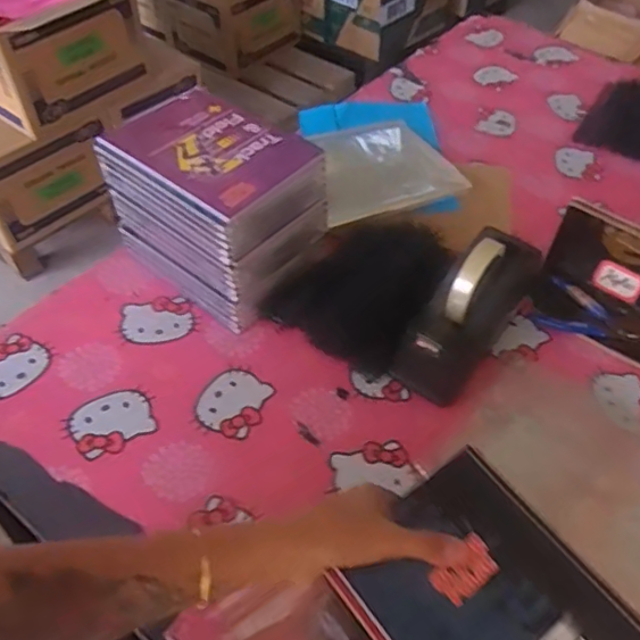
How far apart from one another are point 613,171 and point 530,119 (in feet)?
0.589

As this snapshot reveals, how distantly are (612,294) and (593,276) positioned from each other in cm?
3.3

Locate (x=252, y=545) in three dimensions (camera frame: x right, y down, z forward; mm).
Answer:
(-45, 158, 446)

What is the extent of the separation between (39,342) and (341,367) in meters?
0.351

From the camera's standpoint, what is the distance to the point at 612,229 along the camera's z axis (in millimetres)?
719

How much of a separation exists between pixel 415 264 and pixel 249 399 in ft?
0.819

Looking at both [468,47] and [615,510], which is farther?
[468,47]

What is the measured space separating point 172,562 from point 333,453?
255 mm

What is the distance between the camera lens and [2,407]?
0.705m

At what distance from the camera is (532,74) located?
1179mm

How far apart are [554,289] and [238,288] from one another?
0.386 meters

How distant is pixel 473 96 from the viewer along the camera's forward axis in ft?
3.662

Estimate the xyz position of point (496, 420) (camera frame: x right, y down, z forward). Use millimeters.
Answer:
(193, 109, 676)

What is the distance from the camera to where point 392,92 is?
3.701 ft

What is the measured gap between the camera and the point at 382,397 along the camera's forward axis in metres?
0.703

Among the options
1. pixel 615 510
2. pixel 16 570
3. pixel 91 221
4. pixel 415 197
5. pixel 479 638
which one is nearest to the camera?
pixel 16 570

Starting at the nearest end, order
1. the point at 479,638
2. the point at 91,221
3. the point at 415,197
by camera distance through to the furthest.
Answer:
the point at 479,638
the point at 415,197
the point at 91,221

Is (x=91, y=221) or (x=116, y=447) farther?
(x=91, y=221)

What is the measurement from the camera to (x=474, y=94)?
111.7cm

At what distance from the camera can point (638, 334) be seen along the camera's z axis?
759mm

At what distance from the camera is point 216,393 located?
708 mm

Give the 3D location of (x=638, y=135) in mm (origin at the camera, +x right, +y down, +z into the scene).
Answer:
(536, -308, 1034)

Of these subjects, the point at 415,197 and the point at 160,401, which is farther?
the point at 415,197
